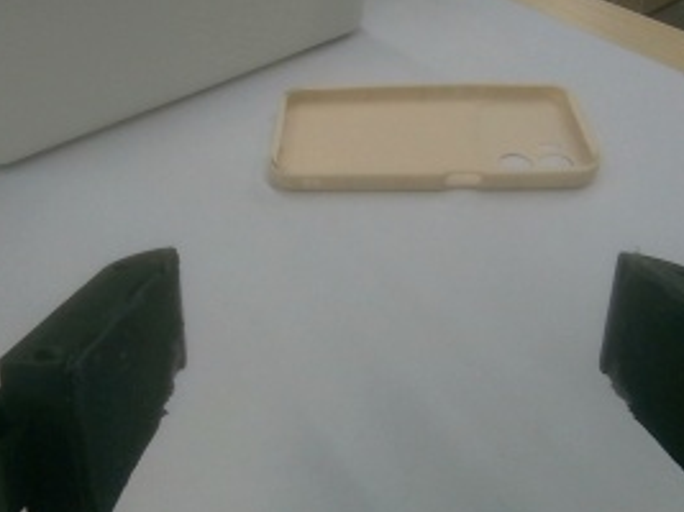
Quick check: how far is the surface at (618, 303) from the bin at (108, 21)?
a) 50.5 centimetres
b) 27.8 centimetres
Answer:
b
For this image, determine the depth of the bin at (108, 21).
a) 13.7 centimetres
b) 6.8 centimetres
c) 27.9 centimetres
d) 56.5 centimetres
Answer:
c
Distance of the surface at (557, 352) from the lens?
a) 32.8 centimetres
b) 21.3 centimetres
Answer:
b
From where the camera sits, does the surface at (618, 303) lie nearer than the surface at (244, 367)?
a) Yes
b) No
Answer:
a
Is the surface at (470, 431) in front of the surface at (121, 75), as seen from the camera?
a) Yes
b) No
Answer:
a
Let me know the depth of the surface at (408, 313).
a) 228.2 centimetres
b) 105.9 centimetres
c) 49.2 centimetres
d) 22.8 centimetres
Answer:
d
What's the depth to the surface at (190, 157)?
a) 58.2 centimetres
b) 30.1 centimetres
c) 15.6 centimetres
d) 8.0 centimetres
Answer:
b
